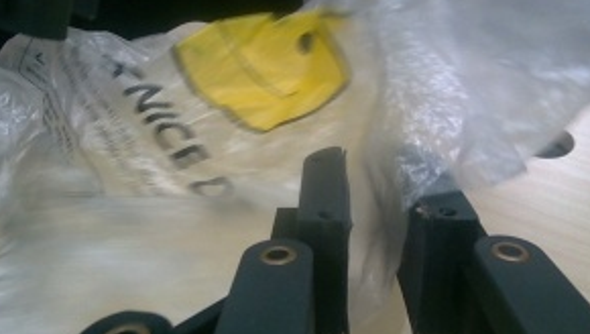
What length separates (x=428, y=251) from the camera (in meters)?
0.076

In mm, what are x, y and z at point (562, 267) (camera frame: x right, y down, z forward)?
(173, 65, 276)

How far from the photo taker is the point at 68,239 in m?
0.169

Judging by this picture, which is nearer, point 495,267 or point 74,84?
point 495,267

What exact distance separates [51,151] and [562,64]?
0.172 metres

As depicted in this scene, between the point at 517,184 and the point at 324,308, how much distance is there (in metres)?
0.308

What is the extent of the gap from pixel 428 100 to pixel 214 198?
9.5cm

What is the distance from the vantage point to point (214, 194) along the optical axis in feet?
0.538

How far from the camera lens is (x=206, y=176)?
0.166 meters

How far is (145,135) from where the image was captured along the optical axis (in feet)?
0.564

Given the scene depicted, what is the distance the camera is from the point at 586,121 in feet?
1.215

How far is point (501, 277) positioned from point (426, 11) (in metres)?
0.071

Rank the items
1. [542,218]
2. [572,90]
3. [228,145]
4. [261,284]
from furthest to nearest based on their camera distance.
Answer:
1. [542,218]
2. [228,145]
3. [572,90]
4. [261,284]

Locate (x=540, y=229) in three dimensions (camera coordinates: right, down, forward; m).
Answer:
(0.172, 0.044, 0.300)

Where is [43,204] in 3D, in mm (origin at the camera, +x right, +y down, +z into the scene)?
(-93, 14, 171)

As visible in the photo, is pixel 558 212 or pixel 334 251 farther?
pixel 558 212

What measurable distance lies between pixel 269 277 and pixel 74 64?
0.150 meters

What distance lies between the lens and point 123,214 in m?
0.169

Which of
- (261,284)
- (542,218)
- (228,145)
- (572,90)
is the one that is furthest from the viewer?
(542,218)

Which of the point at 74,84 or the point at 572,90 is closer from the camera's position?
the point at 572,90

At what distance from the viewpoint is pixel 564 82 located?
96mm

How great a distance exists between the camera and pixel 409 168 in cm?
8.6
